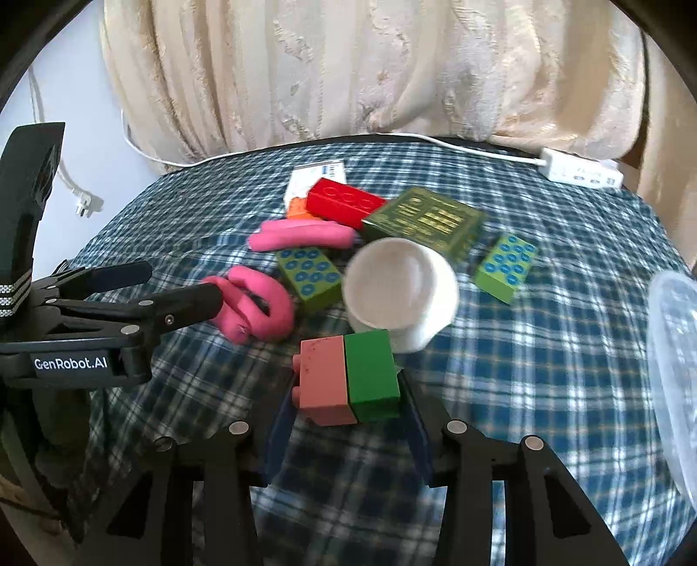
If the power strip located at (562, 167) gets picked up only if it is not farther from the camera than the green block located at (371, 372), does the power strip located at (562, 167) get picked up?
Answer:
no
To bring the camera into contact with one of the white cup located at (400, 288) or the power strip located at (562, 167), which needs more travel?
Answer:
the power strip
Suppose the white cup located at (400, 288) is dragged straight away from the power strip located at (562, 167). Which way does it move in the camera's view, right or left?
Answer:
left
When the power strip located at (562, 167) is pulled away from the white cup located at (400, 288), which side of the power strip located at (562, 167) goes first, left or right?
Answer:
right
